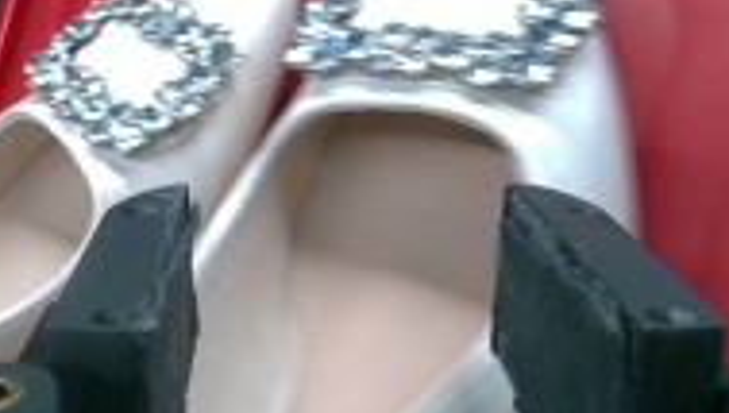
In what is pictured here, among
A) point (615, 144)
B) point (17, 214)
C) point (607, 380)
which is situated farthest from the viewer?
point (17, 214)

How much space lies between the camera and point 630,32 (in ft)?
0.645

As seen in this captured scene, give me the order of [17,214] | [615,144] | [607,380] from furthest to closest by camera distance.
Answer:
[17,214], [615,144], [607,380]

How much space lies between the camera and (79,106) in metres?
0.194

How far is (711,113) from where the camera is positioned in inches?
7.12

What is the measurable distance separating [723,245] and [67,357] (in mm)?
138

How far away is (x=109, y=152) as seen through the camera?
0.187 meters

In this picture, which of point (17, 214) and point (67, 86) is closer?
point (67, 86)

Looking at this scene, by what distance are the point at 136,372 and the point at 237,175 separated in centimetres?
12.8

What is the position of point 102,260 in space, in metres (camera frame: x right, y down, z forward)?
(-0.029, 0.006, 0.088)

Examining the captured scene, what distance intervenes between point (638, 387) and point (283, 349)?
135 millimetres

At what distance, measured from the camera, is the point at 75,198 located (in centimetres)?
21.3

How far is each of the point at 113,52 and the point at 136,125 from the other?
25 millimetres

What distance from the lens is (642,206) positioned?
18.7 cm

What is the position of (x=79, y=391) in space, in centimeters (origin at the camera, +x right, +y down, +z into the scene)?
(-2.6, 1.7, 7.5)

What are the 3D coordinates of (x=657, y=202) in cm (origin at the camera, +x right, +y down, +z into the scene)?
(6.1, -0.1, 18.4)

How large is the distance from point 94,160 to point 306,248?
2.20 inches

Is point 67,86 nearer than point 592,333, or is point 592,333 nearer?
point 592,333

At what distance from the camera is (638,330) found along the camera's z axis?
0.250 feet

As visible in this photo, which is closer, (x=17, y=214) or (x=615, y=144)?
(x=615, y=144)

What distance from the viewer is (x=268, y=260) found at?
0.665 feet

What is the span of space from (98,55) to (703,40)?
5.45 inches

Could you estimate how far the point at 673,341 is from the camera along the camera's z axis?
76mm
